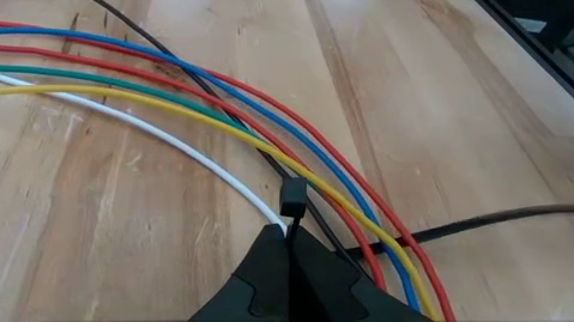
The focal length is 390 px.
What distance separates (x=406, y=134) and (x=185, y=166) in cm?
9.4

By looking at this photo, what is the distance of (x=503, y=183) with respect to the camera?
16.0cm

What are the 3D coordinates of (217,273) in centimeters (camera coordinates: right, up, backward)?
(-1.9, -3.0, -10.2)

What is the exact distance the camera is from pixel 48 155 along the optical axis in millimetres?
116

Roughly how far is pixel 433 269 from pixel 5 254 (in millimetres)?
117

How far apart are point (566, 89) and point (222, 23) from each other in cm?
19.6

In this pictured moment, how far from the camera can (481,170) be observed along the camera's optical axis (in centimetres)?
16.2

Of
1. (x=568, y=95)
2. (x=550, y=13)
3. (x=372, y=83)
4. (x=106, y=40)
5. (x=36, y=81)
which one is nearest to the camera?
(x=36, y=81)

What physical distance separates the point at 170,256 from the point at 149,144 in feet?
0.15

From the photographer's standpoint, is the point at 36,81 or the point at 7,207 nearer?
the point at 7,207

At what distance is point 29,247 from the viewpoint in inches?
3.69

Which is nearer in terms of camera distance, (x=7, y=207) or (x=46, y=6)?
(x=7, y=207)

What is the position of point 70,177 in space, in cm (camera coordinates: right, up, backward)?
(-6.6, -0.5, -11.2)

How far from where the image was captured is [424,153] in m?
0.16

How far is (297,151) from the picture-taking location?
145 millimetres

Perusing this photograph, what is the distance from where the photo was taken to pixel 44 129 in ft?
0.40

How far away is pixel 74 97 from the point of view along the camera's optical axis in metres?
0.14
